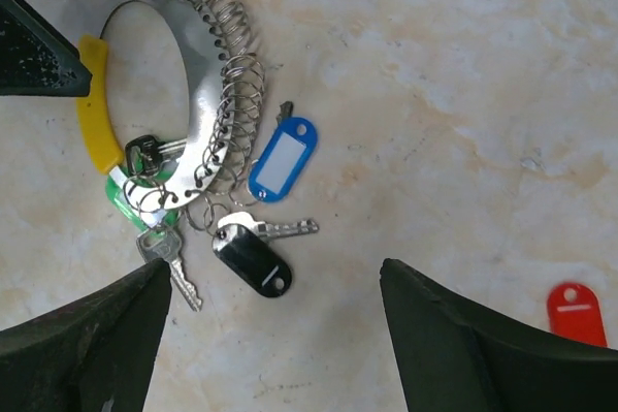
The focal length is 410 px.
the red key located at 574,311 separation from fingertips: 14.8 cm.
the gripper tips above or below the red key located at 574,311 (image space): Above.
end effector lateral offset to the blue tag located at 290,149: Right 0.5 cm.
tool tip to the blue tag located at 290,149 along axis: 8.2 cm.
